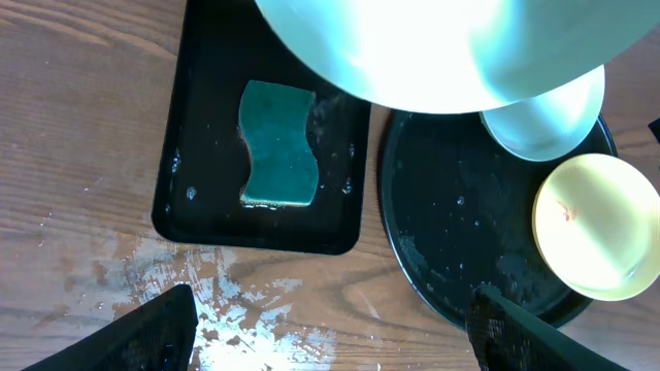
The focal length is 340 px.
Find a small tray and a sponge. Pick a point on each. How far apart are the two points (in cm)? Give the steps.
Small tray: at (234, 53), depth ~ 33.9 cm
Sponge: at (275, 104), depth ~ 32.9 cm
Difference in the image plane ~ 7.0 cm
Depth difference = 33.9 - 32.9 = 1.0 cm
Distance = sqrt(difference in the image plane**2 + depth difference**2) = sqrt(7.0**2 + 1.0**2) = 7.1 cm
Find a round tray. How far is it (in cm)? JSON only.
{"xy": [459, 187], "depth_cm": 40.2}
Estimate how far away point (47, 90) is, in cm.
29.8
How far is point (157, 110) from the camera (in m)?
0.322
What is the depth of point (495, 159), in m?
0.419
